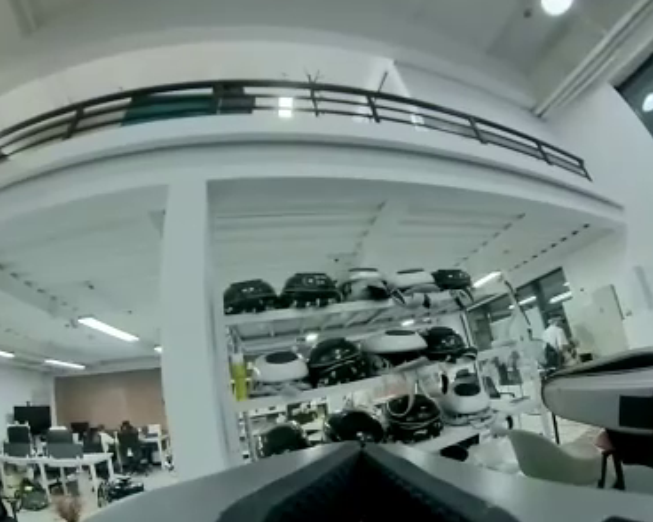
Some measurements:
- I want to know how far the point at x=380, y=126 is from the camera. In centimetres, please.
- About 178.0 cm from the camera.
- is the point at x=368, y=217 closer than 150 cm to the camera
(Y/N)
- N
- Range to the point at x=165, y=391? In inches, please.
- About 37.8 in from the camera.
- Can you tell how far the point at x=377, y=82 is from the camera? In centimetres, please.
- Approximately 357.0 cm.
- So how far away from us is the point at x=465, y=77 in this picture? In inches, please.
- The point at x=465, y=77 sits about 131.8 in away.
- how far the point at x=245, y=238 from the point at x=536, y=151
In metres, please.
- Roughly 3.743 m in a straight line.
